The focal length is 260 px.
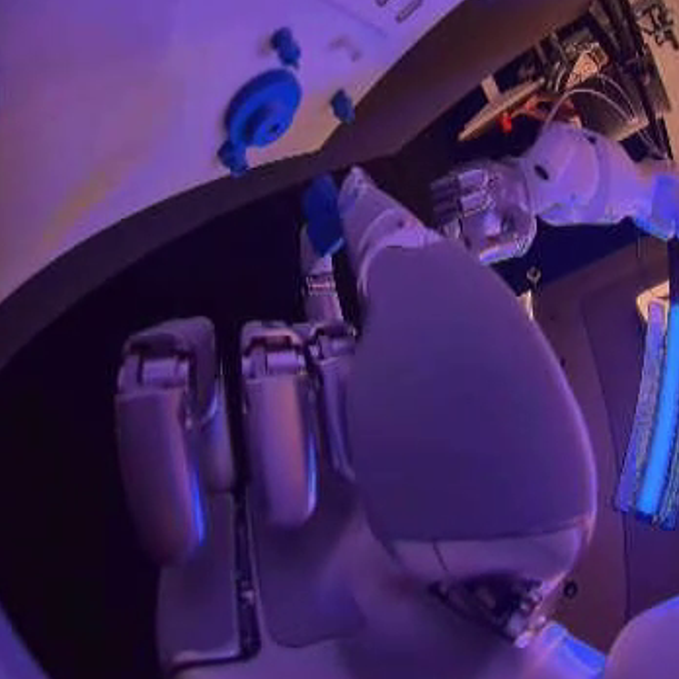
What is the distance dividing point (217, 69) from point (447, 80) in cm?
41.8

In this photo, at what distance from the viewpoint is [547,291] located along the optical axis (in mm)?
2050

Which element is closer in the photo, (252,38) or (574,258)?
(252,38)

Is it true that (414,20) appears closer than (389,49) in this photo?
Yes

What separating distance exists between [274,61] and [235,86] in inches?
1.12

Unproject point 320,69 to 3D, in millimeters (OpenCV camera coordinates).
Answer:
(-21, -169, 163)

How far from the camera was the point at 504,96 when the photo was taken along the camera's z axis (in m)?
0.967

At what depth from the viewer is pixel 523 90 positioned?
88.9 cm

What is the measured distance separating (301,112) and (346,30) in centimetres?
8.4

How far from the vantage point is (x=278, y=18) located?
0.323 ft

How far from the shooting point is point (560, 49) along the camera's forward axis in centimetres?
55.0

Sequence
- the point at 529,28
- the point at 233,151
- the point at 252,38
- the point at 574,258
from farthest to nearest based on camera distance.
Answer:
1. the point at 574,258
2. the point at 529,28
3. the point at 233,151
4. the point at 252,38

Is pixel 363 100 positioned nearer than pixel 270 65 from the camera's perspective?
No

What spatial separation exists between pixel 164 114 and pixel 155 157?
0.032 metres

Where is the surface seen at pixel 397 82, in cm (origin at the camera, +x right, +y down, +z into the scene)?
(6.6, -25.9, 26.1)

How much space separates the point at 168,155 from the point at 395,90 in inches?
11.43

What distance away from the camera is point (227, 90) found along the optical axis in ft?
0.420

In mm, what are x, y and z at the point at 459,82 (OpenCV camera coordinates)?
(224, -399, 372)

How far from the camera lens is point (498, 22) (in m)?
0.192

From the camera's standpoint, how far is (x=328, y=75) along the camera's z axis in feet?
0.576

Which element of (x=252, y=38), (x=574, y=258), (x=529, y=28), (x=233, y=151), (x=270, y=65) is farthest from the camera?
(x=574, y=258)

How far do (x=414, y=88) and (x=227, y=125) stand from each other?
30.2cm

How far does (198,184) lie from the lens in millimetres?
201
